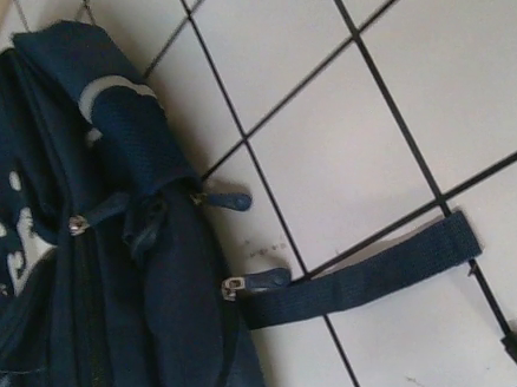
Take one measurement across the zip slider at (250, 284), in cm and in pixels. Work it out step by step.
Physical size: about 4.4 cm
Opposite edges: (222, 291), (290, 276)
Size in pixels = sqrt((290 - 222)^2 + (291 - 276)^2) = 70 px
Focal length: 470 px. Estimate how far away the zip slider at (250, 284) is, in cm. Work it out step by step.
Distance = focal length * physical size / size in pixels = 470 * 4.4 / 70 = 29.5 cm
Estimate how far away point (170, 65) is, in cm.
34.1
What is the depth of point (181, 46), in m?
0.331
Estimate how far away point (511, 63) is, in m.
0.205
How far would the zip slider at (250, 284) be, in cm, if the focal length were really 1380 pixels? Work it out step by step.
Distance = focal length * physical size / size in pixels = 1380 * 4.4 / 70 = 86.7 cm
